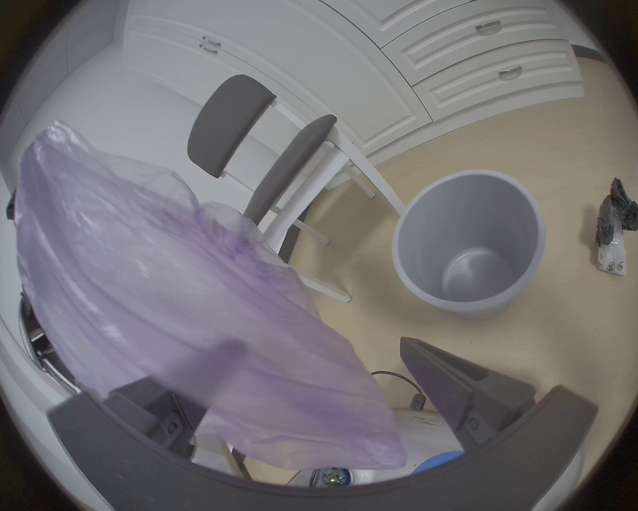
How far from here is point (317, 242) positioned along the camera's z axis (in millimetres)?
990

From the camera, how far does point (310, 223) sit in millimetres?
1196

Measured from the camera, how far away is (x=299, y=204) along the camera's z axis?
360mm

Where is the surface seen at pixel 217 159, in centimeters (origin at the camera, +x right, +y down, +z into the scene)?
(-38.6, -36.3, 53.9)

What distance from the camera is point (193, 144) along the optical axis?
0.49 meters

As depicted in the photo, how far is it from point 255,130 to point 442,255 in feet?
3.59

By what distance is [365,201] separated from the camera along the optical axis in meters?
0.81

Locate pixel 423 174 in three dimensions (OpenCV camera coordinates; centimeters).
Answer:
(41.9, -32.6, 58.7)

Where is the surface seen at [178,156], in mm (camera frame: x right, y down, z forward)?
(-850, -599, 761)

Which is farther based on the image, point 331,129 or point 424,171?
point 424,171

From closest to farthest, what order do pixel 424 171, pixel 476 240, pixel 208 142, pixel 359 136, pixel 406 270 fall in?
pixel 406 270 < pixel 476 240 < pixel 208 142 < pixel 424 171 < pixel 359 136

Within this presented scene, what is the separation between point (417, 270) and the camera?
12.05 inches

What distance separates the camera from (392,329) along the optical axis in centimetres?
44.2

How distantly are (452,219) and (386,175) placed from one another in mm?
571

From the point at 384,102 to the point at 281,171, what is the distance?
0.62 m

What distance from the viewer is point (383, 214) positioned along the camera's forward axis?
67.4 cm

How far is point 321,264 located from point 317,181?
55.9cm

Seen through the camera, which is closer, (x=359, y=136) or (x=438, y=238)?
(x=438, y=238)

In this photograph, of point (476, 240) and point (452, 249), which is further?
point (452, 249)

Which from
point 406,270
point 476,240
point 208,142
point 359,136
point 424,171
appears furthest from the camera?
point 359,136

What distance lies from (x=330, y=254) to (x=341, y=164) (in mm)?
549

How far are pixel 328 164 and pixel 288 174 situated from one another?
8.4 cm

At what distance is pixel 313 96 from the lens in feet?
1.95
